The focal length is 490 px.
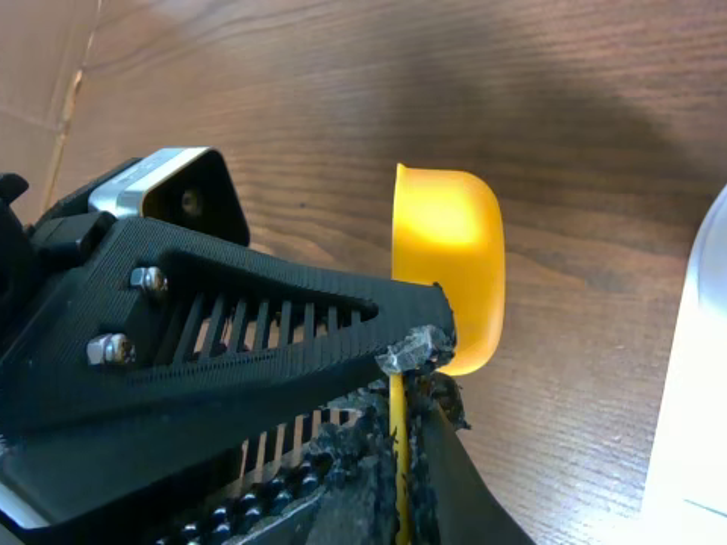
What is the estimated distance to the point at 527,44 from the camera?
272 mm

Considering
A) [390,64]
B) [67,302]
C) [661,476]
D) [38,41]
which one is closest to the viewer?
[67,302]

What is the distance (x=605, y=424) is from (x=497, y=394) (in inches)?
2.03

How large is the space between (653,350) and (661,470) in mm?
49

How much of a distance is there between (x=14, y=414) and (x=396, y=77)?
30.7 cm

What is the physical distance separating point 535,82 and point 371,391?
232mm

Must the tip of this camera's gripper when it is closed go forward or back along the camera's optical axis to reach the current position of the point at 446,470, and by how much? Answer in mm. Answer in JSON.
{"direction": "back", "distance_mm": 28}

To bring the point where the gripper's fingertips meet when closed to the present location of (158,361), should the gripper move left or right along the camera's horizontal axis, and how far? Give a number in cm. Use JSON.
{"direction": "left", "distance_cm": 4.2}

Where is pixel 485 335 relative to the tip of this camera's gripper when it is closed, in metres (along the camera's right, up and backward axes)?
(0.025, 0.019, -0.021)

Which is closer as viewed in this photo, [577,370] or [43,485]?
[43,485]

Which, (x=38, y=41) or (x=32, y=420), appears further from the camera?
(x=38, y=41)

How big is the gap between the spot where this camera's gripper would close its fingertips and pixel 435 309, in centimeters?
2.9

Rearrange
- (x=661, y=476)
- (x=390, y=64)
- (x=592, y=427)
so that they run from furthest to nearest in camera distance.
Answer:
1. (x=390, y=64)
2. (x=592, y=427)
3. (x=661, y=476)

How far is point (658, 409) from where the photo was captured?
0.20 metres

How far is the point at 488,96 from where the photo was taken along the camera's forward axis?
0.922 ft

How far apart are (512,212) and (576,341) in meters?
0.07

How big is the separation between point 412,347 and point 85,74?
2.443ft

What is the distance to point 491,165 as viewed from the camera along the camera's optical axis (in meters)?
0.27

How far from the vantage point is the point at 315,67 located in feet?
1.25

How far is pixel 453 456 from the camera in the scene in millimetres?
71

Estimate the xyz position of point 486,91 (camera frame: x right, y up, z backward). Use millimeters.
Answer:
(72, 105, -282)

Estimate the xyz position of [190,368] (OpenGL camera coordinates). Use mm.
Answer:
(-27, -15, -79)

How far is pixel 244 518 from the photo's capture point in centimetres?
9.6

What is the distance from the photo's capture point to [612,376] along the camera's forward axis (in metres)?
0.21

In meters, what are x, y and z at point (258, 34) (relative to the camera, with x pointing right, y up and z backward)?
(-0.093, 0.212, -0.438)

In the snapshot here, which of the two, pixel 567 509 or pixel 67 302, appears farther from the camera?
pixel 567 509

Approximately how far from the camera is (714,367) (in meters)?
0.18
